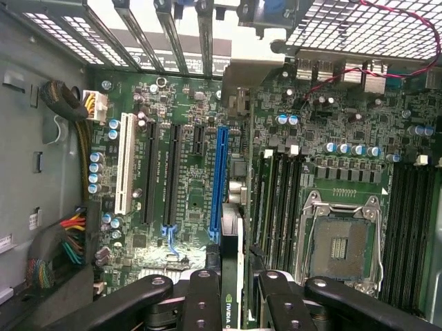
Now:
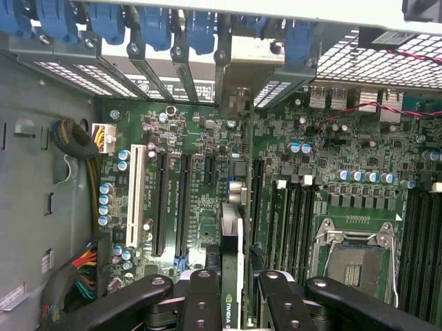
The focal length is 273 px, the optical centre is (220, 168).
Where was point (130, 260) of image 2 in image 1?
[119, 229]
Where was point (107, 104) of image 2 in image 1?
[99, 74]
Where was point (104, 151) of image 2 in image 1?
[95, 117]
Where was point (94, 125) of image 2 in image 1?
[85, 91]
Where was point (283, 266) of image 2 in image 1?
[270, 237]
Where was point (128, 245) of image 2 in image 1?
[116, 212]
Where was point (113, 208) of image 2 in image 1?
[103, 177]
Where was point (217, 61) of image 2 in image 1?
[199, 12]
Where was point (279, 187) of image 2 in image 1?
[266, 156]
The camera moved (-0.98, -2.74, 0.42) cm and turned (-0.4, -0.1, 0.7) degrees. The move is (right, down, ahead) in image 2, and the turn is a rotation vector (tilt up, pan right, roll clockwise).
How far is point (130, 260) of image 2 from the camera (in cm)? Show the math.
In image 1: (119, 229)
Lens distortion: small
Without the rotation = (119, 229) rotated by (0.4, 0.1, -0.7) degrees = (120, 228)
Disparity in y = 228 - 260 = -32 px
Pixels from centre = 228 - 168 = 60 px
Depth = (focal length * move down - pixels from centre * move ahead) / disparity = (273 * (-2.74) - 60 * 0.42) / (-32) = (-748.02 - 25.2) / (-32) = -773.22 / (-32) = 24.2 cm
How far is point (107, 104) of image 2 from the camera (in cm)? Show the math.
In image 1: (99, 74)
Lens distortion: small
Without the rotation = (99, 74) rotated by (0.4, 0.1, -0.7) degrees = (98, 73)
Disparity in y = 73 - 104 = -31 px
Pixels from centre = 73 - 168 = -95 px
Depth = (focal length * move down - pixels from centre * move ahead) / disparity = (273 * (-2.74) - (-95) * 0.42) / (-31) = (-748.02 - (-39.9)) / (-31) = -708.12 / (-31) = 22.8 cm
